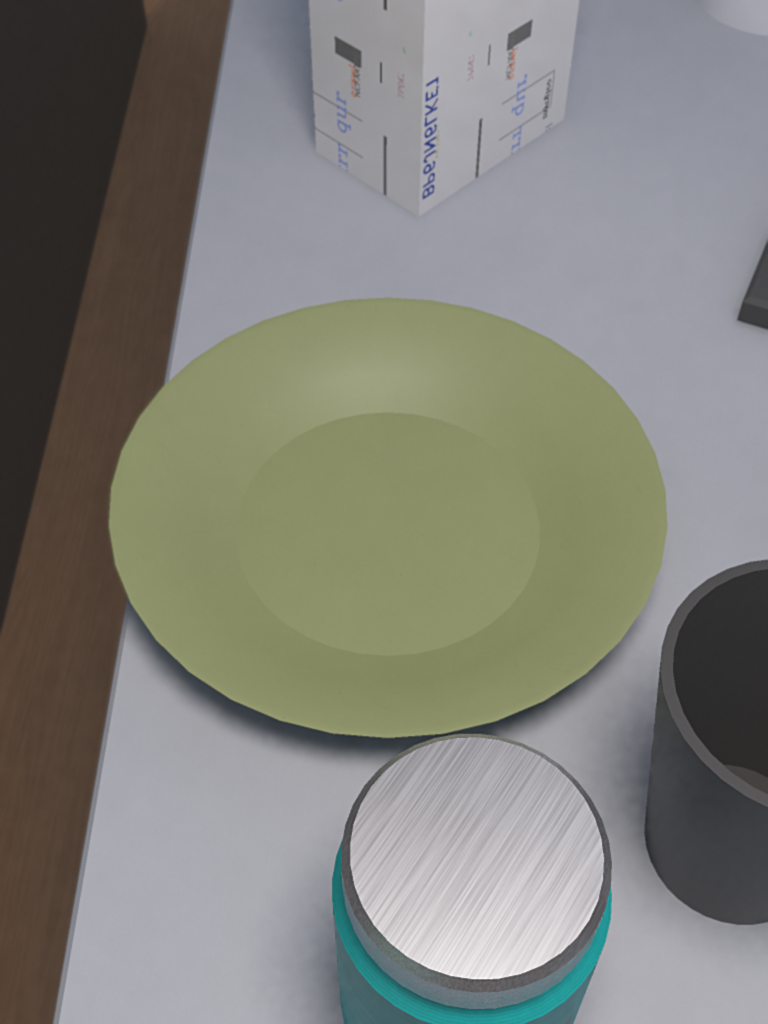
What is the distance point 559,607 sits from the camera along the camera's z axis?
0.422 m

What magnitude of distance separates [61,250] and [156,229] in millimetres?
218

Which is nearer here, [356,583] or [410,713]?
[410,713]

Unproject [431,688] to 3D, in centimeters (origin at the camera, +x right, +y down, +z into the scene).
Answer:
(1.5, 5.5, 40.2)

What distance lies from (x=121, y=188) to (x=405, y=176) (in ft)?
4.542

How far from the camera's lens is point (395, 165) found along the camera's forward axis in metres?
0.549

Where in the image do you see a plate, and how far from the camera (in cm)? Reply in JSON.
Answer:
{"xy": [388, 517], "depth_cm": 45.4}

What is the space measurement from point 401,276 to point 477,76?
87mm

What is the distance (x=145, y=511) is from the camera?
1.429 ft

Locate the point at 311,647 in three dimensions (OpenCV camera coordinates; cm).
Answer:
(-2.4, 4.4, 41.9)

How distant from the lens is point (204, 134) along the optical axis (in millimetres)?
1917

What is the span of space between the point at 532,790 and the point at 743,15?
1.619 ft

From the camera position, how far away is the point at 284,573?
43.9 centimetres

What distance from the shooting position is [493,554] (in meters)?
0.444

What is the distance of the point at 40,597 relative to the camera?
1.411 m

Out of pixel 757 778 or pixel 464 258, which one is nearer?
pixel 757 778

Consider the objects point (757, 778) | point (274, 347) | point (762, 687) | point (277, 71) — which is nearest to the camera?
point (762, 687)

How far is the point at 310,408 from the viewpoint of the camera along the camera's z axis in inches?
18.95
